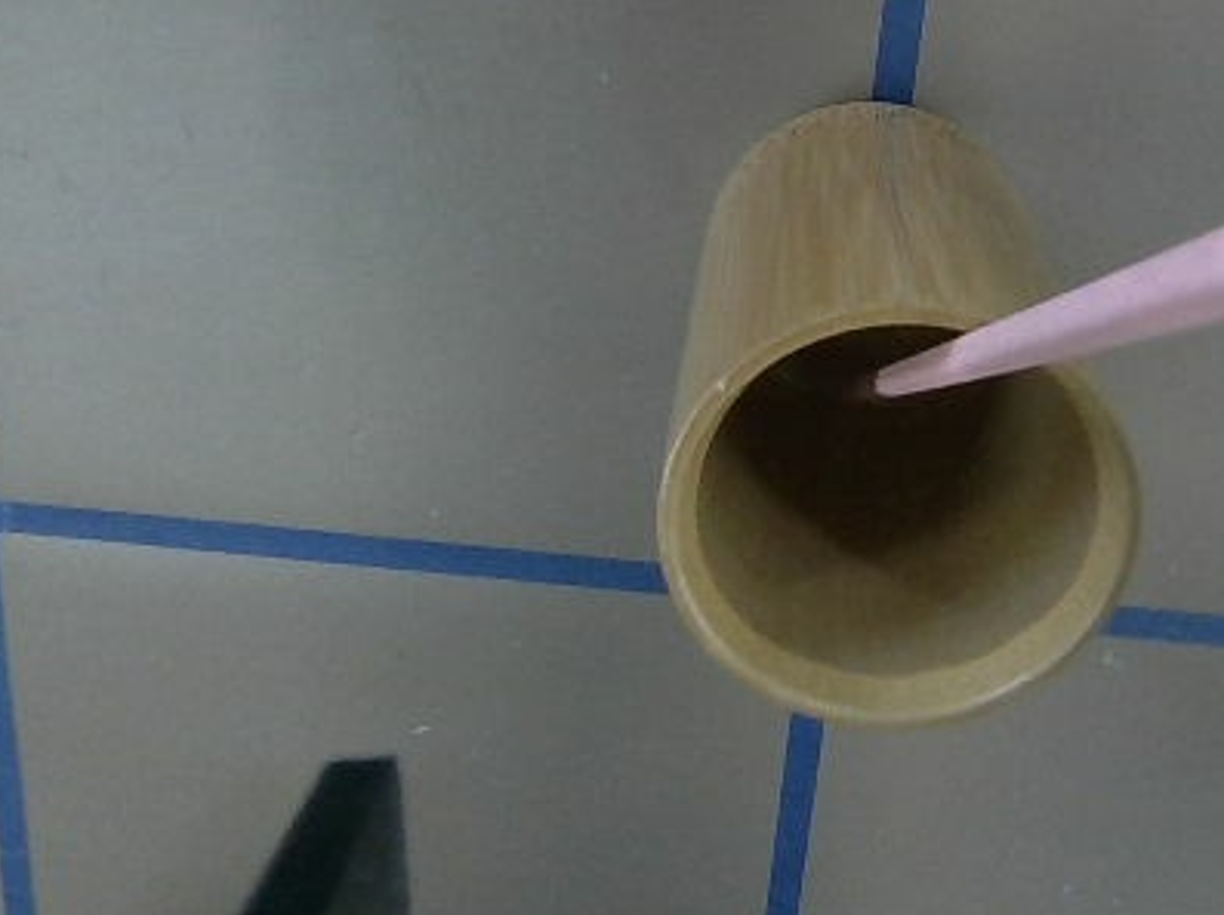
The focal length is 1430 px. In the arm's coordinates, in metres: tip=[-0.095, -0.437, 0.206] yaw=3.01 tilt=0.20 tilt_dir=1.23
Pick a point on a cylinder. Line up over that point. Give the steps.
Cylinder: pixel (886, 562)
Spot straight below the gripper: (810, 246)
Offset right in the image ≈ 0.015 m
Offset up in the image ≈ -0.042 m
Image right, in the arm's axes = (cos(yaw), sin(yaw)) = (cos(3.01), sin(3.01)) = (-0.991, 0.131)
Image up, in the arm's axes = (-sin(yaw), cos(yaw)) = (-0.131, -0.991)
Move = offset right × image right + offset up × image up = 0.015 × (-0.991, 0.131) + (-0.042) × (-0.131, -0.991) = (-0.009, 0.044) m
Goal = tip + move = (-0.095, -0.437) + (-0.009, 0.044) = (-0.104, -0.393) m
Length of the move = √((-0.009)² + 0.044²) = 0.045 m
Lined up before the move (within 0.02 m)? 0.045 ≥ 0.02, so no
